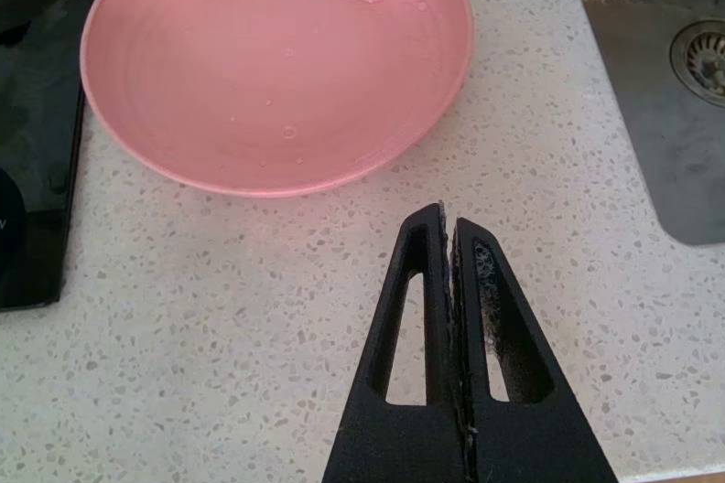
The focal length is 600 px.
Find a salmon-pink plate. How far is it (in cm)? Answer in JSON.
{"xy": [279, 31], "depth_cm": 35.2}
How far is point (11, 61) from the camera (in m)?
0.338
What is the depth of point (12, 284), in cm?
27.4
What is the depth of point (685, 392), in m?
0.257
